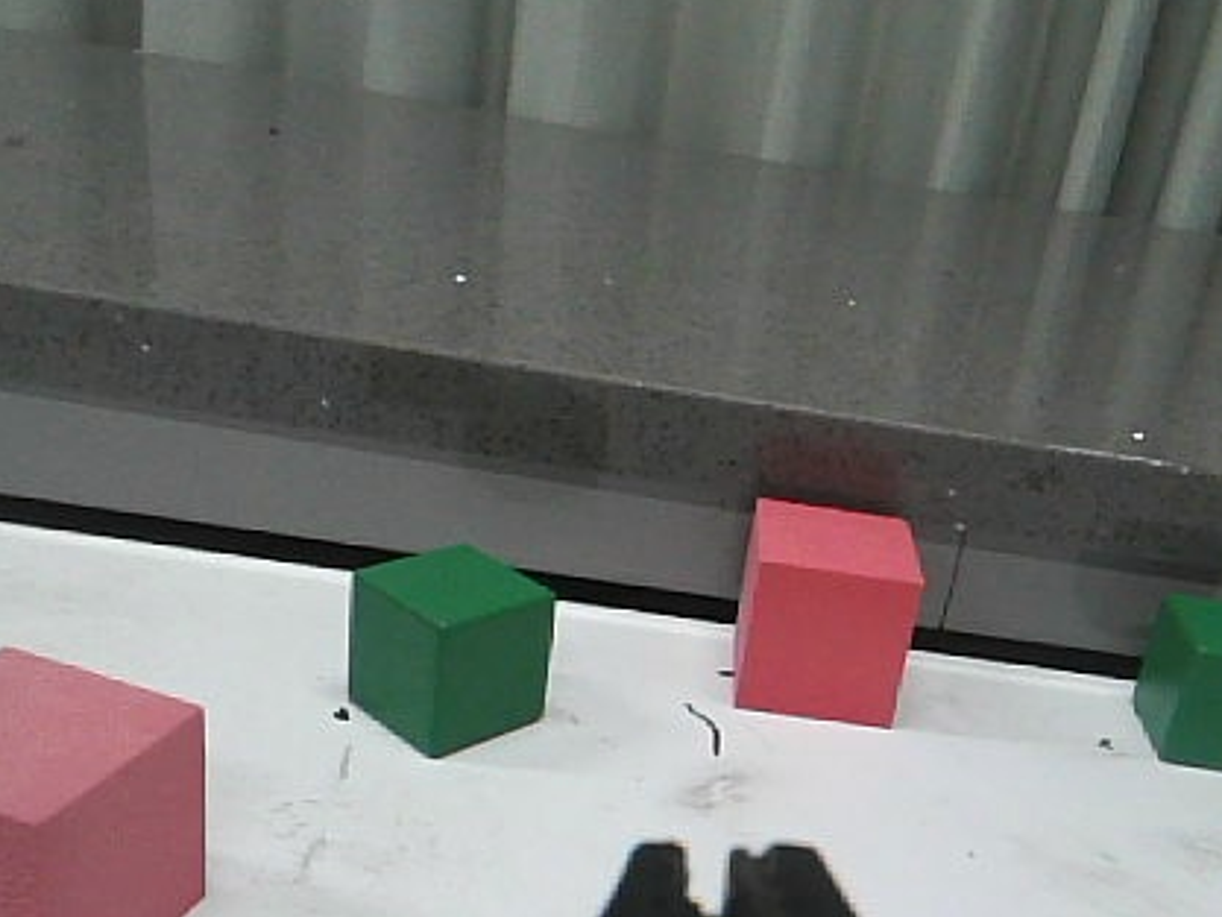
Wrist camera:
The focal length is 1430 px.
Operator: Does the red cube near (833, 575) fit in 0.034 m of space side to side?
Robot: no
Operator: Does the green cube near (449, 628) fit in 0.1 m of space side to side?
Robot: yes
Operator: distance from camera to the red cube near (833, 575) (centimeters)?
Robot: Somewhere near 49.7 cm.
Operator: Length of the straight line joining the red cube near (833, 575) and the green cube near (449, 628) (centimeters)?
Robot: Roughly 13.5 cm in a straight line.
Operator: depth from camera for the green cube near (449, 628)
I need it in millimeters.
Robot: The camera is 442 mm from the green cube near (449, 628).
